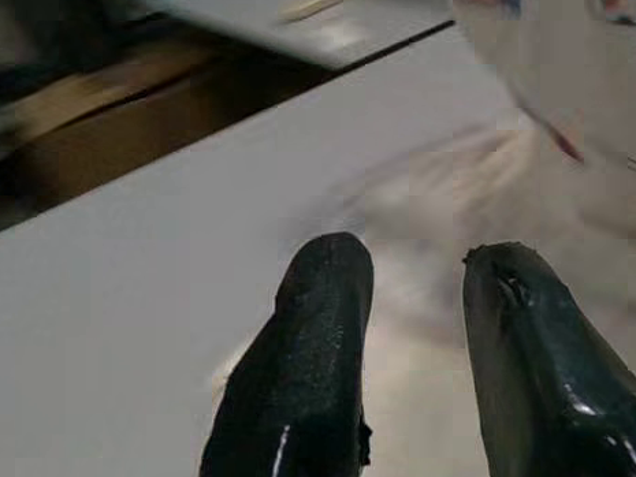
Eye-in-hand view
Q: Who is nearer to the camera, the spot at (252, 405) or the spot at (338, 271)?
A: The spot at (252, 405)
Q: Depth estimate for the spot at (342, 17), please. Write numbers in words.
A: Eighty centimetres
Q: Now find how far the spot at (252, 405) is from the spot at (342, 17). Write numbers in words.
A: Eighty-two centimetres
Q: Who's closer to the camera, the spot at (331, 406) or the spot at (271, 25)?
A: The spot at (331, 406)
